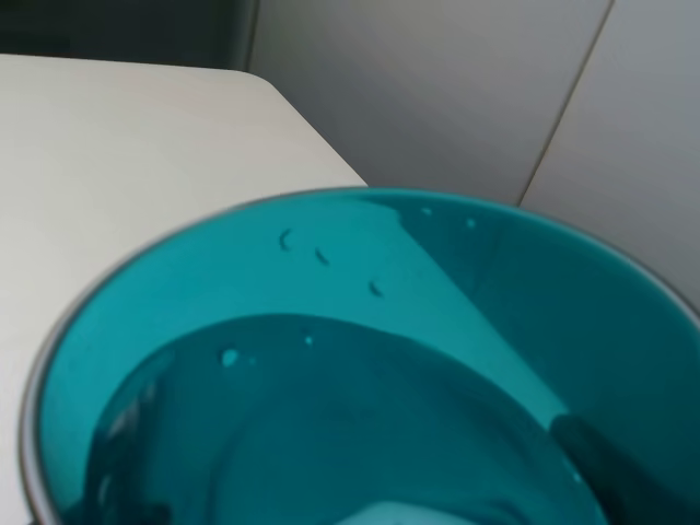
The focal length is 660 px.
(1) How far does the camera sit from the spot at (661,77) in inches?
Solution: 15.6 inches
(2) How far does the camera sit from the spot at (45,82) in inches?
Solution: 18.1 inches
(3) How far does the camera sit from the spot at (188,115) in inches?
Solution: 18.7 inches
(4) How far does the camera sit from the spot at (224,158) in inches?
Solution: 17.4 inches
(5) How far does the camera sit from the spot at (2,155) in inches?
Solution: 15.1 inches
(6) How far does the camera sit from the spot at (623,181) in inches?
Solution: 17.0 inches
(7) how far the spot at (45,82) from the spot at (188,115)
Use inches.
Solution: 3.8 inches
